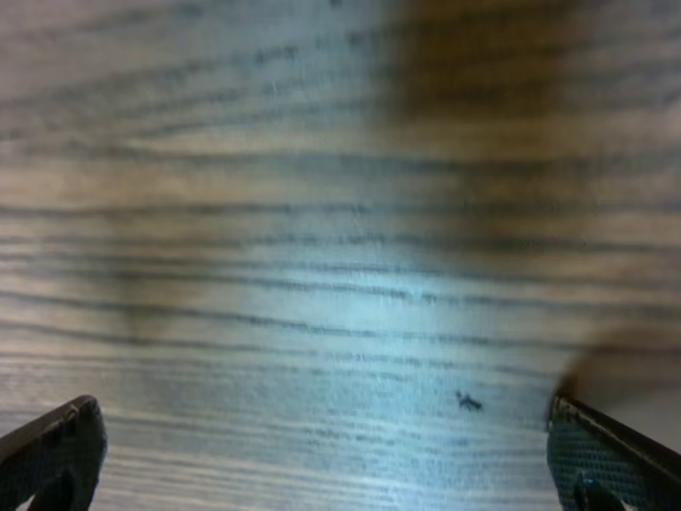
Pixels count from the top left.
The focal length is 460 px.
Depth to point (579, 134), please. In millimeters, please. 69
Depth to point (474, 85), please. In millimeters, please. 68
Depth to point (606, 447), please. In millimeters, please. 77
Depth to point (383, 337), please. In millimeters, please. 94
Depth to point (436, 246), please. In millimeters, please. 82
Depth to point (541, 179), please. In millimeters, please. 73
